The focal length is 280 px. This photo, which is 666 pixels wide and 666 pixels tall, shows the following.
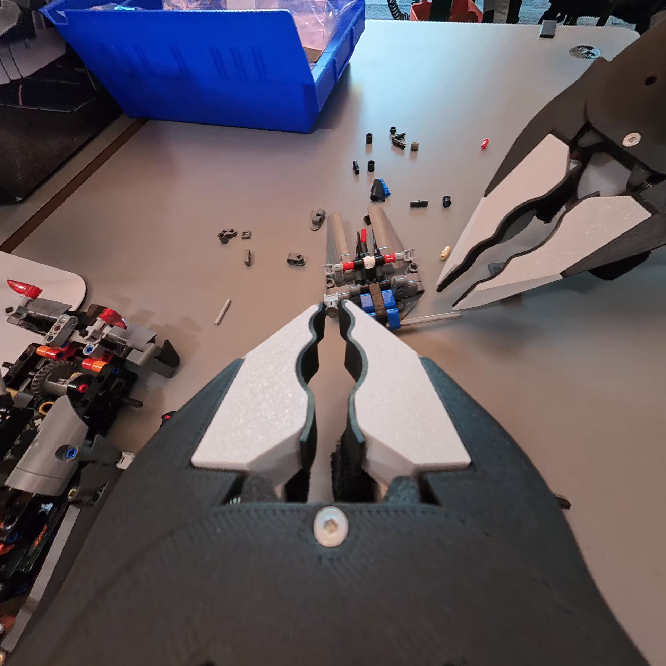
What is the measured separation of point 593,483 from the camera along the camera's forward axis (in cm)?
15.9

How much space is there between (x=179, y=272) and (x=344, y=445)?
208 mm

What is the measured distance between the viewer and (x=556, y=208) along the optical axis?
0.176 metres

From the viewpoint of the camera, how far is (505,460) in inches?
2.52

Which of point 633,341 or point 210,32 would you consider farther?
point 210,32

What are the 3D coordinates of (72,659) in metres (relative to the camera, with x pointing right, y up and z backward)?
(-0.034, -0.043, -0.036)

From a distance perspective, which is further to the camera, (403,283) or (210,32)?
(210,32)

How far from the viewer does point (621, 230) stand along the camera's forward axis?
0.136 m

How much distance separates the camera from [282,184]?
11.59 inches

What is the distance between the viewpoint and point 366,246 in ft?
0.748

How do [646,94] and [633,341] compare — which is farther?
[633,341]

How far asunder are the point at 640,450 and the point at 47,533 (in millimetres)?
348

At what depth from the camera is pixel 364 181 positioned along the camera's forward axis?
0.287 meters

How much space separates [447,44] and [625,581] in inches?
23.38

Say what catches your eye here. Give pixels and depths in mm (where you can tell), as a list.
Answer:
- table (504, 396): 184 mm
- round metal fitting (583, 51): 360 mm
- small light grey connector (331, 299)
- white board (54, 284): 253 mm
- half-built model (373, 277): 215 mm
- blue plastic bin (202, 68): 293 mm

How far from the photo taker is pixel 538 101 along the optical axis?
1.056 ft

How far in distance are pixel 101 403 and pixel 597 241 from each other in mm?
304

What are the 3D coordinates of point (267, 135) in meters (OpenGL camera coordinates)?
(-0.078, 0.236, -0.335)
